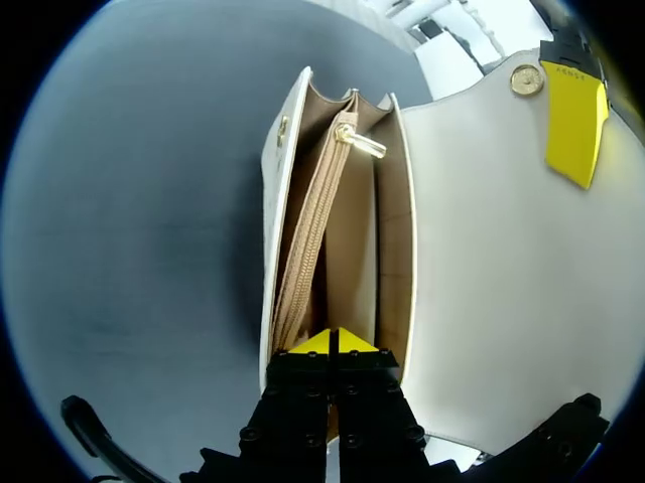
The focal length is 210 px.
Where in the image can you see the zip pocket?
(311, 230)

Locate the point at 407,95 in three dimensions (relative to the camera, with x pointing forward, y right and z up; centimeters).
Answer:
(32.4, 14.8, 30.8)

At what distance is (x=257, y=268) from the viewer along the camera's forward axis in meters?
0.173

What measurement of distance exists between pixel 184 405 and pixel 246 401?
0.063 meters

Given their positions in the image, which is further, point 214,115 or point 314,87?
point 314,87

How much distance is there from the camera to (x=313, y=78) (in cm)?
21.0

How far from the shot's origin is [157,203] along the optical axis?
126 millimetres

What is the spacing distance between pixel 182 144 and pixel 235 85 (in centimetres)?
9.0

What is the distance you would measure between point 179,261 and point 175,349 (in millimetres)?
75

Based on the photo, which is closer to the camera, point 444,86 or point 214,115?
point 214,115

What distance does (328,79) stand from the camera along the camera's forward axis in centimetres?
22.1

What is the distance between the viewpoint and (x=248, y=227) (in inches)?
6.69

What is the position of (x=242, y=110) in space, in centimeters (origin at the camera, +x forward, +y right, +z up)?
(16.4, -9.0, 13.8)

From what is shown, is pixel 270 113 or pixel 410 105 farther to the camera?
pixel 410 105

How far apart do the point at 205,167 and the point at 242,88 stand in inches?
4.05

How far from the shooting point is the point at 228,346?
6.02 inches

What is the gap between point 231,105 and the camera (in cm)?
15.8

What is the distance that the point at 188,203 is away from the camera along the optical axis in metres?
0.141
